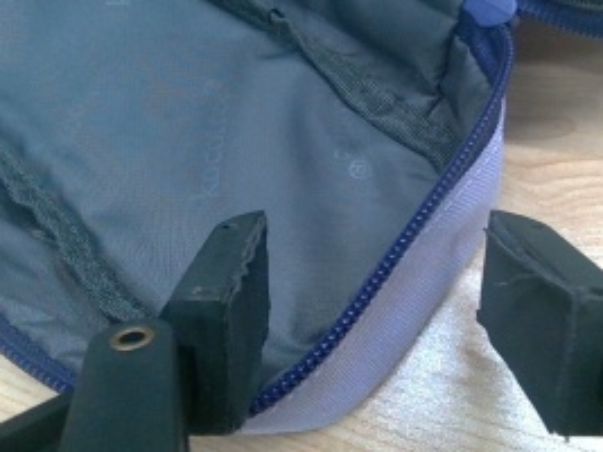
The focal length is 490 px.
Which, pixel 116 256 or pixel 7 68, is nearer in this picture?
pixel 116 256

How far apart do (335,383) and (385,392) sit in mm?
20

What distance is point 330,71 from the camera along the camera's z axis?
0.153 meters

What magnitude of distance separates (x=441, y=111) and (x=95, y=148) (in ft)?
0.347

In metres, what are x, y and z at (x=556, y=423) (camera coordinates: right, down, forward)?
(0.040, 0.031, 0.073)

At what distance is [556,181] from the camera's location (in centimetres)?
13.3

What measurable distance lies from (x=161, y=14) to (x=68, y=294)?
112 mm

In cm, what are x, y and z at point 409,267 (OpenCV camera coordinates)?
(2.0, 0.8, 9.1)

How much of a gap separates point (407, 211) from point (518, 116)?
50 mm

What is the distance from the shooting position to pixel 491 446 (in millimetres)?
109

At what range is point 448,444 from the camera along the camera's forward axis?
11.1cm

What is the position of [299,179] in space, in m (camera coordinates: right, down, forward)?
(0.000, -0.013, 0.139)

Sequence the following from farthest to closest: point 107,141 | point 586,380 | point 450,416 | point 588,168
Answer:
point 107,141
point 588,168
point 450,416
point 586,380

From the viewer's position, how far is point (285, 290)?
0.117 metres

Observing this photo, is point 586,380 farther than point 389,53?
No

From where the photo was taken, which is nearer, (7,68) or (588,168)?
(588,168)

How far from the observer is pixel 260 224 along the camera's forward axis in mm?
92

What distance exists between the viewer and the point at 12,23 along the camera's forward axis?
183 mm

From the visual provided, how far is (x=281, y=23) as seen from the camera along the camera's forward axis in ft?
0.536

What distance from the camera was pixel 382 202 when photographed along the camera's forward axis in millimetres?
130

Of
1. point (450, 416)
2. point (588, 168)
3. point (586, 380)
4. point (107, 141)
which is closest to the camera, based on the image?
point (586, 380)

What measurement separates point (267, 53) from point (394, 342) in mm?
103

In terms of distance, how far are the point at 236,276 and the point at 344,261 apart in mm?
56
